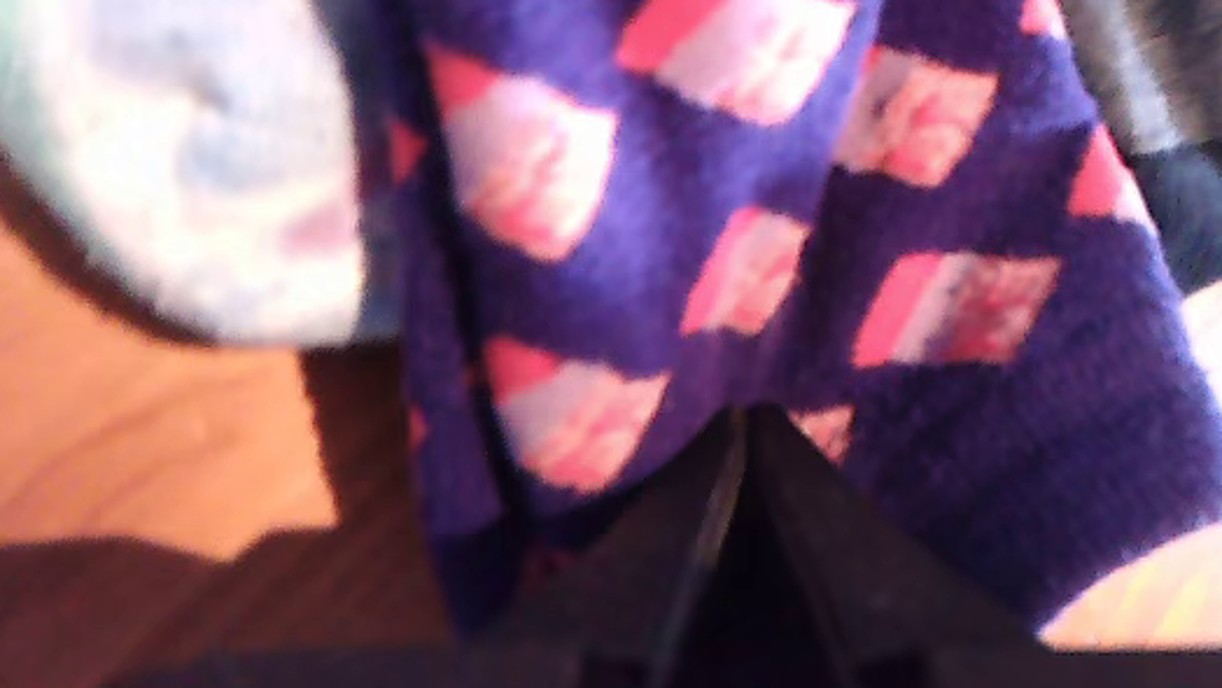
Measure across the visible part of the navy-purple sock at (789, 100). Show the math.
Actual size: about 7.6 cm
Endpoints: (398, 180), (1066, 45)
Size in pixels = sqrt((1066 - 398)^2 + (180 - 45)^2) = 682 px
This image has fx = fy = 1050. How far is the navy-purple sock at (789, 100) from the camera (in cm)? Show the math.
Distance = focal length * actual size / size in pixels = 1050 * 7.6 / 682 = 11.7 cm
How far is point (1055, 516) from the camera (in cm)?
11.5
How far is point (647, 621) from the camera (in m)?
0.083
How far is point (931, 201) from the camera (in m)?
0.123
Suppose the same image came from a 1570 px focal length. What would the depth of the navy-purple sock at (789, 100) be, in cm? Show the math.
Distance = focal length * actual size / size in pixels = 1570 * 7.6 / 682 = 17.5 cm
